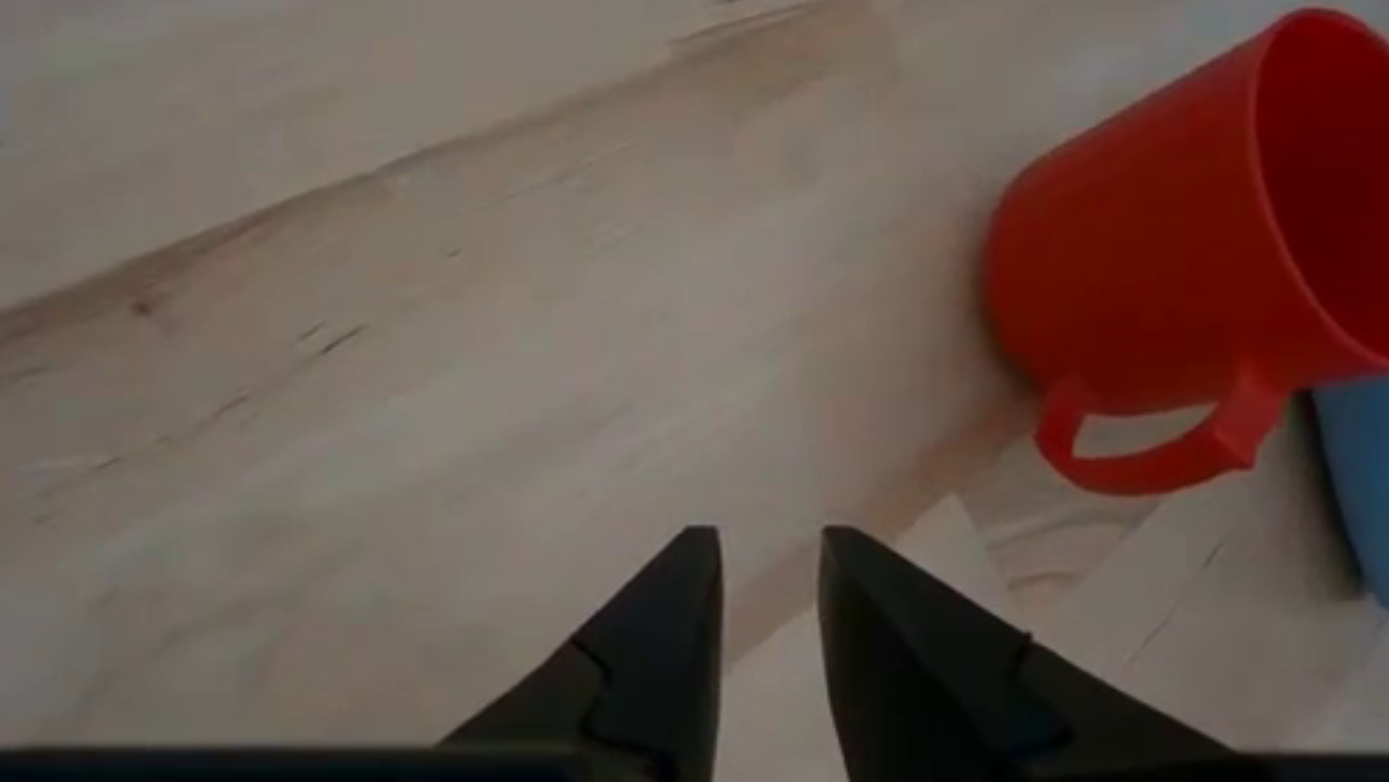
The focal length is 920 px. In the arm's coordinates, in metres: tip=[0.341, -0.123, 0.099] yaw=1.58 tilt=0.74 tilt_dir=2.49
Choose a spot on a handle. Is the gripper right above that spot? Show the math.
Handle: pixel (1212, 450)
Where the gripper would land: (506, 596)
Offset right in the picture ≈ 0.124 m
Offset up in the picture ≈ 0.030 m
Picture right, in the arm's axes = (cos(yaw), sin(yaw)) = (cos(1.58), sin(1.58)) = (-0.009, 1.000)
Picture up, in the arm's axes = (-sin(yaw), cos(yaw)) = (-1.000, -0.009)
Move = offset right · picture right + offset up · picture up = 0.124 · (-0.009, 1.000) + 0.030 · (-1.000, -0.009) = (-0.031, 0.124) m
Goal = tip + move = (0.341, -0.123) + (-0.031, 0.124) = (0.310, 0.001) m
Length of the move = √((-0.031)² + 0.124²) = 0.128 m
Lined up (within 0.02 m)? 0.128 ≥ 0.02, so no
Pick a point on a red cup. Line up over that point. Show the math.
Red cup: pixel (1232, 263)
Where the gripper would land: (506, 596)
Offset right in the picture ≈ 0.127 m
Offset up in the picture ≈ 0.069 m
Picture right, in the arm's axes = (cos(yaw), sin(yaw)) = (cos(1.58), sin(1.58)) = (-0.009, 1.000)
Picture up, in the arm's axes = (-sin(yaw), cos(yaw)) = (-1.000, -0.009)
Move = offset right · picture right + offset up · picture up = 0.127 · (-0.009, 1.000) + 0.069 · (-1.000, -0.009) = (-0.070, 0.126) m
Goal = tip + move = (0.341, -0.123) + (-0.070, 0.126) = (0.271, 0.003) m
Length of the move = √((-0.070)² + 0.126²) = 0.144 m
Lined up before moving (within 0.02 m)? 0.144 ≥ 0.02, so no
